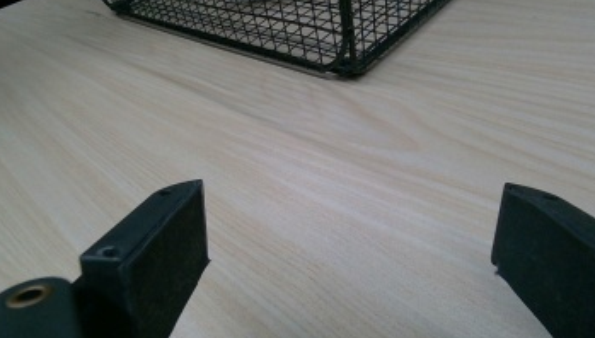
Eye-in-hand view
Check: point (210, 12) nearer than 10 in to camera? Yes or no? No.
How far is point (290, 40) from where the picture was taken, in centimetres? Approximately 27.2 cm.
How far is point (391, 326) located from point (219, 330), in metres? Approximately 0.060 m.
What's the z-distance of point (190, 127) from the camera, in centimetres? Approximately 22.7 cm.
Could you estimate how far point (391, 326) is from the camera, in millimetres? Approximately 120 mm.
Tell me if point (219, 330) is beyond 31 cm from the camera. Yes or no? No.
